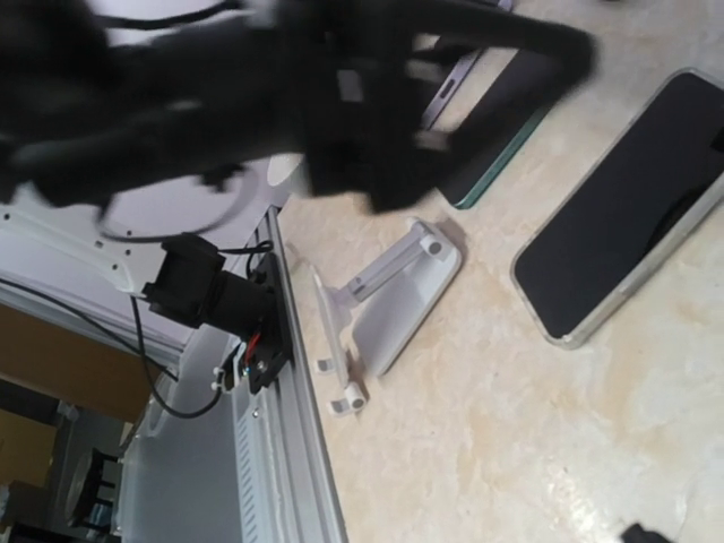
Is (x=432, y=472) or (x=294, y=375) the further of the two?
(x=294, y=375)

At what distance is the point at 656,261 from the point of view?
247mm

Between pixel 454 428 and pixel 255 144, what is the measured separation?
0.211 meters

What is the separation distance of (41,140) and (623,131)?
0.275m

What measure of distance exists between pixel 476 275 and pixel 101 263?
1.116ft

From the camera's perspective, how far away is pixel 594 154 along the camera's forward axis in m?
0.318

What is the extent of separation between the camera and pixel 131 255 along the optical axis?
52.1 centimetres

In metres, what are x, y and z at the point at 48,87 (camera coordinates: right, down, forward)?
(-0.092, -0.055, 0.155)

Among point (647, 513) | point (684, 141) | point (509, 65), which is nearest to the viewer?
point (647, 513)

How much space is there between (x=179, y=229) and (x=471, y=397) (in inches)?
23.64

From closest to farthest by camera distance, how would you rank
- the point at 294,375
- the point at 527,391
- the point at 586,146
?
the point at 527,391 → the point at 586,146 → the point at 294,375

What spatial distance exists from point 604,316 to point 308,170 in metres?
0.166

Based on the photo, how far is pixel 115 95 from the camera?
0.180 meters

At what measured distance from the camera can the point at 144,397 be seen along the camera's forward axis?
1.702 meters

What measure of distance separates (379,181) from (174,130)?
7.5 centimetres

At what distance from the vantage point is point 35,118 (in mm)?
161

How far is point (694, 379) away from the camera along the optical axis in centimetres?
21.6

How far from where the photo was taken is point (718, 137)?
23.5 cm

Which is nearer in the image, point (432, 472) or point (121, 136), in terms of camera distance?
point (121, 136)

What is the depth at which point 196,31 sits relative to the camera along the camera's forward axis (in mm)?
184

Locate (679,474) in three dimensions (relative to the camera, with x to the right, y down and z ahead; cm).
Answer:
(12.9, 8.1, 20.5)

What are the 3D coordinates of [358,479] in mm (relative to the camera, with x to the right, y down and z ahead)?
(1, 142, 384)

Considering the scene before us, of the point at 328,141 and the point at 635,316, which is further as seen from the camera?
the point at 635,316
